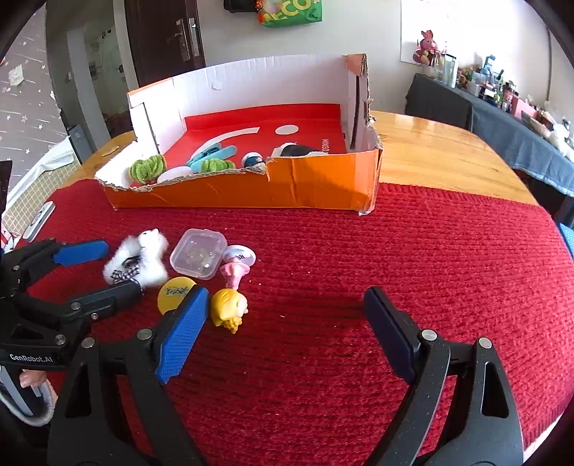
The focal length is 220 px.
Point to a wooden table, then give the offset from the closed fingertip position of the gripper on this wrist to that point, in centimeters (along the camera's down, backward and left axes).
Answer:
(431, 151), offset (-14.6, -12.2, -20.6)

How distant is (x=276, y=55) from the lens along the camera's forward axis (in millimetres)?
1009

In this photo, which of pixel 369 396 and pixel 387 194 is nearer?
pixel 369 396

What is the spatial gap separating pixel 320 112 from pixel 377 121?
113 mm

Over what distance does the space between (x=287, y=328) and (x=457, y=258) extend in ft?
0.429

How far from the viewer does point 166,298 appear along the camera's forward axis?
114 millimetres

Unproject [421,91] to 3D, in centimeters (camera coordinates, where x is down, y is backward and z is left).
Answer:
(-70.5, -81.3, -70.1)

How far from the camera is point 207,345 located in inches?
4.14

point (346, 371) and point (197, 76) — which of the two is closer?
point (346, 371)

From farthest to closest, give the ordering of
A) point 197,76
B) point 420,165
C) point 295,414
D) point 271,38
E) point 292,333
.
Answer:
point 271,38 → point 197,76 → point 420,165 → point 292,333 → point 295,414

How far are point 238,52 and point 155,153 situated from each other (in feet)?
4.028

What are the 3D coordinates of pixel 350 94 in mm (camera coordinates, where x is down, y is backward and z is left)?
(-176, -244, -86)

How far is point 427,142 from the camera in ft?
0.890

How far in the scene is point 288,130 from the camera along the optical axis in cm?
28.6

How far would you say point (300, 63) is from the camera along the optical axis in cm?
24.7

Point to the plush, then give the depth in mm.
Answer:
(144,258), 132 mm

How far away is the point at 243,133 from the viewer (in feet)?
0.972

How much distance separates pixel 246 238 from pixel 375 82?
1331mm

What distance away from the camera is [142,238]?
13.9 centimetres
